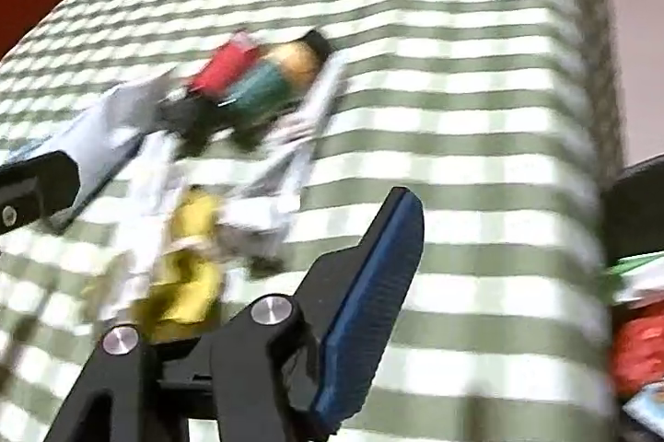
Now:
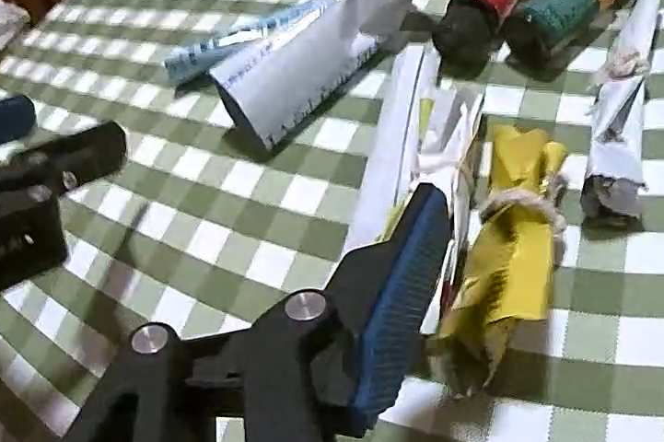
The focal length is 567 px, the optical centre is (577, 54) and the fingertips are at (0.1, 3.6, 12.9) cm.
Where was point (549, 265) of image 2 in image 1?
[208, 299]
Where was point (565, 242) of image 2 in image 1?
[231, 280]
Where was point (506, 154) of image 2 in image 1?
[187, 214]
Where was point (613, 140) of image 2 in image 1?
[263, 196]
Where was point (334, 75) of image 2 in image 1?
[104, 163]
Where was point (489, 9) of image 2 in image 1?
[207, 98]
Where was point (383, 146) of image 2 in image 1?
[128, 215]
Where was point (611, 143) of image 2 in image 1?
[256, 198]
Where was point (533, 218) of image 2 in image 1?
[203, 260]
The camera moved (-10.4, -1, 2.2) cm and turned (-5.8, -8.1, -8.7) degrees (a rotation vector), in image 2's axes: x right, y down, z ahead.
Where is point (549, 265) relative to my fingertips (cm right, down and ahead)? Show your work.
Match in image 1: (208, 299)
Lens distortion: too large to triangulate
Depth by eye ≈ 13.3 cm
Right of the camera ≈ -0.7 cm
Down from the camera ≈ 5.2 cm
From the fingertips = (right, down, depth) - fingertips = (-0.7, 5.2, 13.3) - (0.1, 3.6, 12.9) = (-0.8, 1.6, 0.4) cm
Would the fingertips close on that exact spot? maybe
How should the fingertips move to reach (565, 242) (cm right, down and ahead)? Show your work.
Match in image 1: (231, 280)
Lens distortion: too large to triangulate
Depth by eye ≈ 16.3 cm
Right of the camera ≈ -0.3 cm
Down from the camera ≈ 5.6 cm
From the fingertips = (right, down, depth) - fingertips = (-0.3, 5.6, 16.3) - (0.1, 3.6, 12.9) = (-0.4, 2.0, 3.4) cm
Would the fingertips close on that exact spot? no
